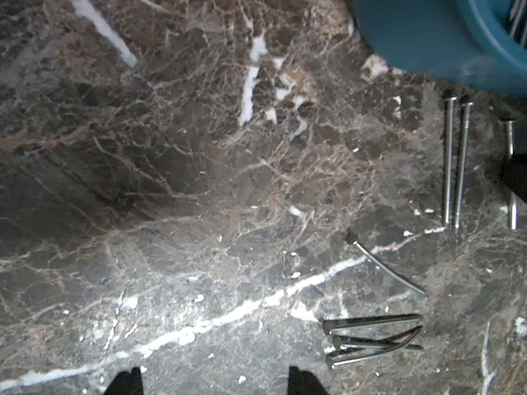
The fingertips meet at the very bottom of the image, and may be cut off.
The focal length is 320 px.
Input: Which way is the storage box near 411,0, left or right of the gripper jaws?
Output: right
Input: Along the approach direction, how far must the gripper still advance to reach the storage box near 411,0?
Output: 0.075 m
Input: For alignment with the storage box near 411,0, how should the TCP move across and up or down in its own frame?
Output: 0.072 m right; 0.097 m up
